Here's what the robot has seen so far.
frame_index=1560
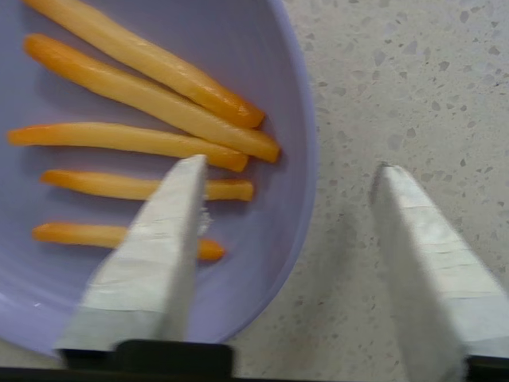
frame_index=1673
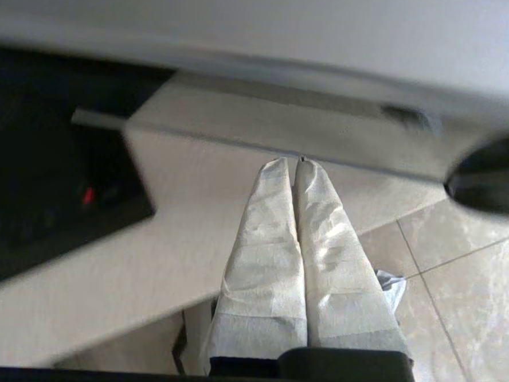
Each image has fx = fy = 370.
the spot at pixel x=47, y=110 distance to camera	40.3 cm
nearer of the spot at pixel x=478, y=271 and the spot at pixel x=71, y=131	The spot at pixel x=71, y=131
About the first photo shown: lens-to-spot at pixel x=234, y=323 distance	15.3 cm
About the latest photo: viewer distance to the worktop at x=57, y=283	40.4 cm
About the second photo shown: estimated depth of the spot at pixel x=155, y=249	39.1 cm
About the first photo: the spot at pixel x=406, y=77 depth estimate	12.0 cm
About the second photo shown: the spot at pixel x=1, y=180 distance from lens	41.0 cm
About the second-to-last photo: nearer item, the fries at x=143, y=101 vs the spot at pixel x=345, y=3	The spot at pixel x=345, y=3
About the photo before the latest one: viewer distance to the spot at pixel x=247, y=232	15.2 cm
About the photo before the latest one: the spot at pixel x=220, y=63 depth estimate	13.5 cm
